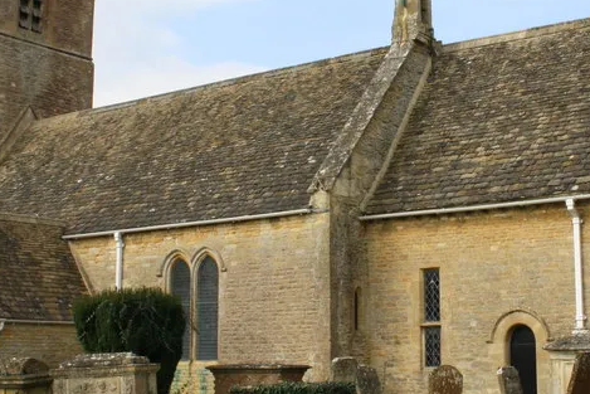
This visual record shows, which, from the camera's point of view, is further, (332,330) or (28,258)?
(28,258)

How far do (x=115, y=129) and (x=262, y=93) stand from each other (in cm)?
537

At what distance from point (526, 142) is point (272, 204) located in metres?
5.69

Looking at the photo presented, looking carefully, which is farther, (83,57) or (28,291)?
(83,57)

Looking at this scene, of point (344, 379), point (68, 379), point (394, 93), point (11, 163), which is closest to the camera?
point (68, 379)

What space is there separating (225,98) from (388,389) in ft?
37.0

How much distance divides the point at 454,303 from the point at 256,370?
420cm

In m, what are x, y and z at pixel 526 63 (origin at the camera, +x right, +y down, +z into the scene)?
(5.40, -3.11, 24.46)

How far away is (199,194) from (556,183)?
9.30 metres

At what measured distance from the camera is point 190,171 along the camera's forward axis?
27058mm

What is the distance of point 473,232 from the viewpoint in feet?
68.7

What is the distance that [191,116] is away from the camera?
30235mm

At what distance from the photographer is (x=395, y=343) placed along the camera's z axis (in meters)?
21.9

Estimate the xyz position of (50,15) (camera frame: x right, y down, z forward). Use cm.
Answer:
(-818, -612, 3651)

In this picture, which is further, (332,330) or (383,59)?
(383,59)

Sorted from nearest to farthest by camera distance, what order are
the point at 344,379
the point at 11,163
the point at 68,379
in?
the point at 68,379, the point at 344,379, the point at 11,163

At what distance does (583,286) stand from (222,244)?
851 centimetres

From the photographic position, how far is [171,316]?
74.6ft

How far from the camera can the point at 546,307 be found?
19765 millimetres

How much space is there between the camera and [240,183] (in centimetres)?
2507

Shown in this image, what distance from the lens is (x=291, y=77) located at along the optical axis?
29.0 meters

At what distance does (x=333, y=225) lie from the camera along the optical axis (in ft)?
71.7

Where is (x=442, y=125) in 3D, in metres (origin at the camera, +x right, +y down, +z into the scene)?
(3.32, -1.62, 23.83)
